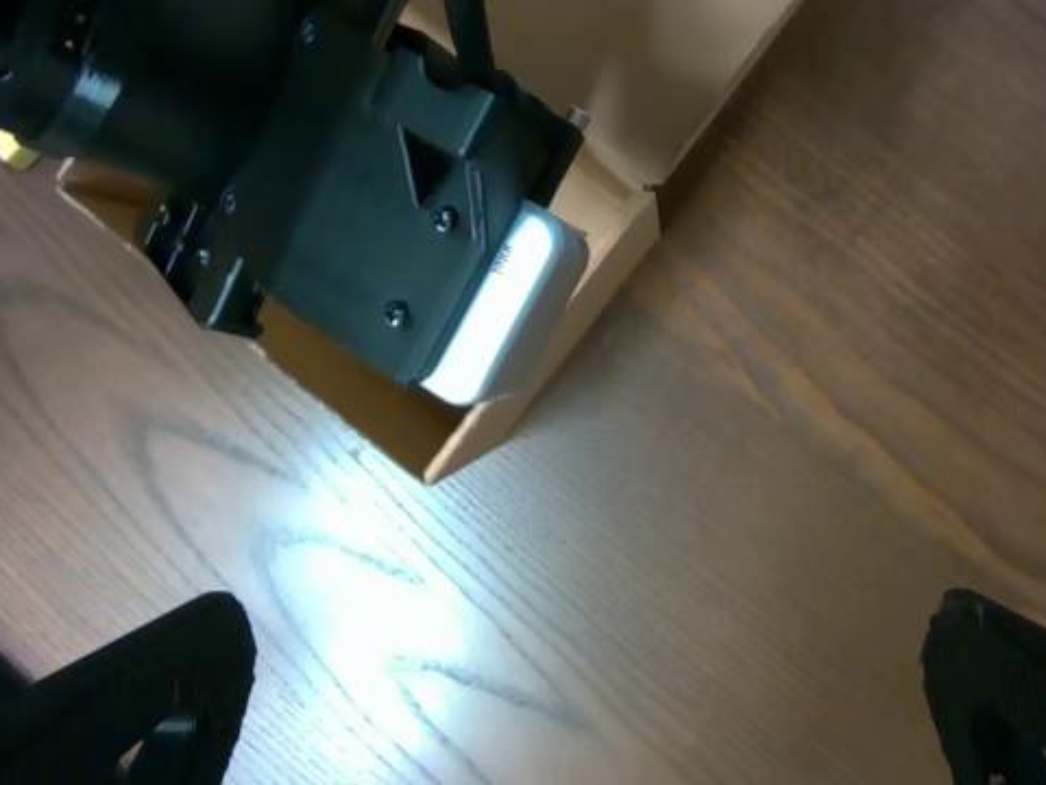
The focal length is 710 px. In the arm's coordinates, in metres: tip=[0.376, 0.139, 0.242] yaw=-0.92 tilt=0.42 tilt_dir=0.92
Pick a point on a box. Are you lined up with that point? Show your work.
Box: pixel (643, 62)
Where the gripper would land: (641, 450)
Offset right in the image ≈ 0.004 m
Offset up in the image ≈ 0.140 m
Image right, in the arm's axes = (cos(yaw), sin(yaw)) = (cos(-0.92), sin(-0.92)) = (0.606, -0.796)
Image up, in the arm's axes = (-sin(yaw), cos(yaw)) = (0.796, 0.606)
Move = offset right · image right + offset up · image up = 0.004 · (0.606, -0.796) + 0.140 · (0.796, 0.606) = (0.114, 0.082) m
Target = tip + move = (0.376, 0.139) + (0.114, 0.082) = (0.490, 0.221) m
Length of the move = √(0.114² + 0.082²) = 0.140 m
Lined up (within 0.02 m)? 0.140 ≥ 0.02, so no
